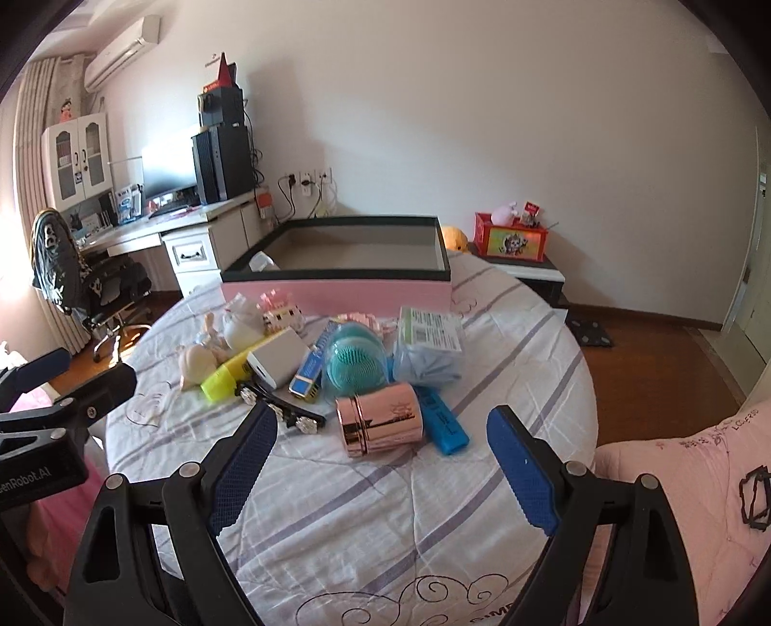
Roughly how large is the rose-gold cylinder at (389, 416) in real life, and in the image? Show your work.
Actual size ≈ 5.2 cm
Endpoints: (341, 429), (420, 409)
Size in pixels = √((420 − 341)² + (429 − 409)²) = 81 px
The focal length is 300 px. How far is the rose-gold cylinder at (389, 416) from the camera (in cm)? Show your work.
Depth = focal length × actual size ÷ size in pixels = 300 × 5.2 ÷ 81 = 19.3 cm
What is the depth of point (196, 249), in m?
1.063
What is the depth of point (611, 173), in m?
1.082
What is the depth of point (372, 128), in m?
1.194
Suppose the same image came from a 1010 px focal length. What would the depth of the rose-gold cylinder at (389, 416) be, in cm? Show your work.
Depth = focal length × actual size ÷ size in pixels = 1010 × 5.2 ÷ 81 = 64.8 cm
